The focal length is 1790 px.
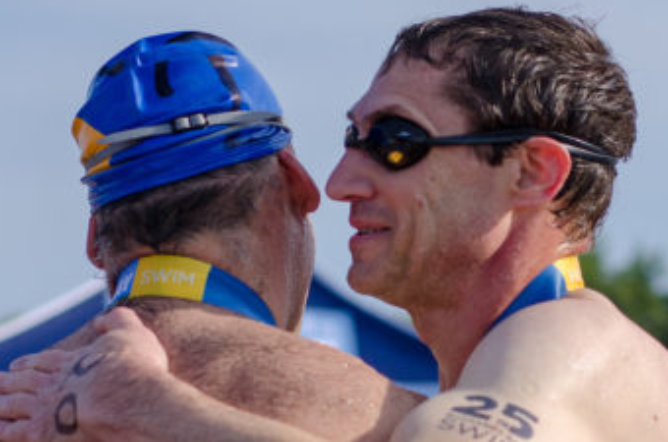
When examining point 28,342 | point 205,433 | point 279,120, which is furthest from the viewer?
point 28,342

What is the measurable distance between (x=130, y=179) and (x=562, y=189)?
700mm

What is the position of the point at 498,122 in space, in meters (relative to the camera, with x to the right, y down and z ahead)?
(0.25, -0.15, 2.75)

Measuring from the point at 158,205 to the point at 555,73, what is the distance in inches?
26.9

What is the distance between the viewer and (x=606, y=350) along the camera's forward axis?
244 centimetres

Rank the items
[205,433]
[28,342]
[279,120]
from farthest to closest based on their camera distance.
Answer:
[28,342]
[279,120]
[205,433]

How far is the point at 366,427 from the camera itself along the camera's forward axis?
2.23 meters

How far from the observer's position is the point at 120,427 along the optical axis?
2209mm

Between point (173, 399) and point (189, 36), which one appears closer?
point (173, 399)

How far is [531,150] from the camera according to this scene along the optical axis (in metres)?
2.75

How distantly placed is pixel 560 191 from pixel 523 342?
17.0 inches

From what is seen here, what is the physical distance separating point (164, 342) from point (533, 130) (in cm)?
73

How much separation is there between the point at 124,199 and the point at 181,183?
9cm

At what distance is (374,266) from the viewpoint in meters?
2.80

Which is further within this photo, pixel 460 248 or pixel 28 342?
pixel 28 342

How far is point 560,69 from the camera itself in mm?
2766

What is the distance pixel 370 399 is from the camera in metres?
2.26

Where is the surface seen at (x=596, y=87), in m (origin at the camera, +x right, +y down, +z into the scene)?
(0.41, -0.21, 2.80)

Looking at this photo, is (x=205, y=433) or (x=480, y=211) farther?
(x=480, y=211)

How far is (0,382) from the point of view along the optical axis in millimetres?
2441

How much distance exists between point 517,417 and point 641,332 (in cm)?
39

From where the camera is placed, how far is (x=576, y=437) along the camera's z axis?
7.62ft

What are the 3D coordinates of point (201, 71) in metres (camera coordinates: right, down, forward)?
(-0.19, -0.21, 2.55)
